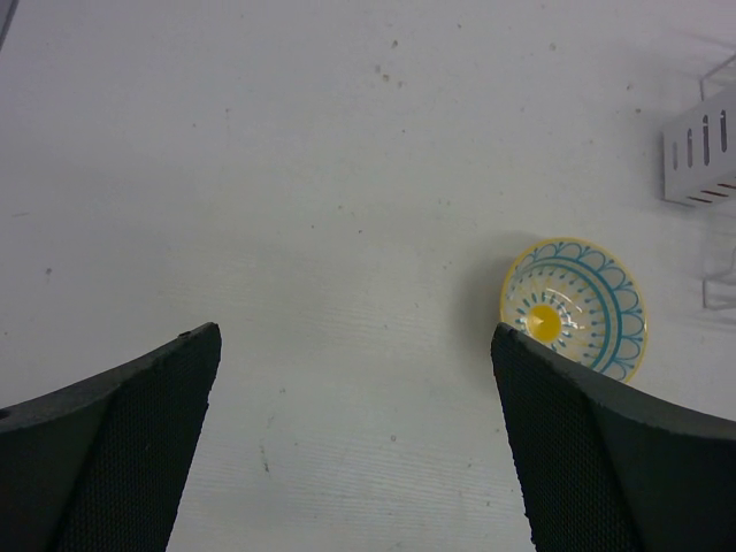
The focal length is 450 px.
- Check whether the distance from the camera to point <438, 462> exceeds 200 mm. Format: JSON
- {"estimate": true}
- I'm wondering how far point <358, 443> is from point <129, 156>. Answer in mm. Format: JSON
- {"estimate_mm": 287}
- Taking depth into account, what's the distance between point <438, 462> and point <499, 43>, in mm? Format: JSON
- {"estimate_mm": 392}
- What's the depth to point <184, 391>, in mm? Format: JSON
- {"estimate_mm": 125}
